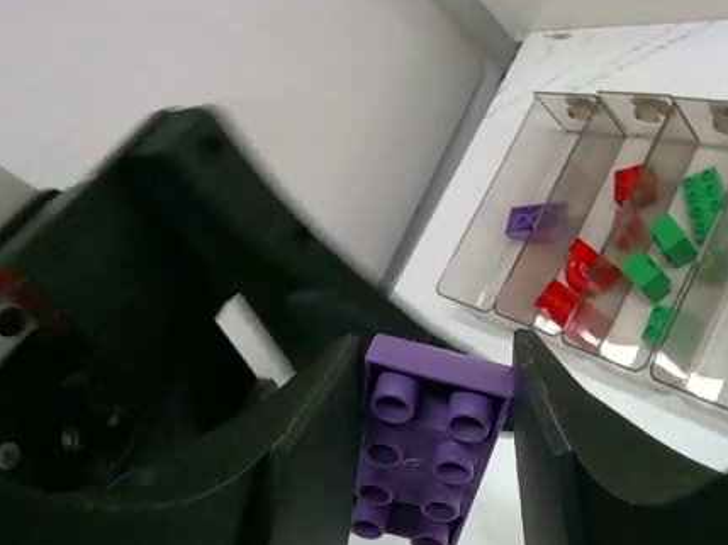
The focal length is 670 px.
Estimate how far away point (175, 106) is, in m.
0.652
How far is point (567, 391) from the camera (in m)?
0.105
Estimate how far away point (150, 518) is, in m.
0.049
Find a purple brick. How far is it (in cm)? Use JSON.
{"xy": [540, 219], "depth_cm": 60.8}
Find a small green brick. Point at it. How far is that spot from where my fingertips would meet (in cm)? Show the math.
Where the fingertips would meet: at (439, 346), depth ≈ 14.9 cm
Small green brick: at (647, 275), depth ≈ 53.3 cm
Ahead = object depth − fingertip depth = 53.3 − 14.9 = 38.4 cm
Right of the fingertips ≈ 15.1 cm
Down from the fingertips ≈ -0.6 cm
Distance = √(ahead² + right² + down²) = √(38.4² + 15.1² + (-0.6)²) = 41.3 cm
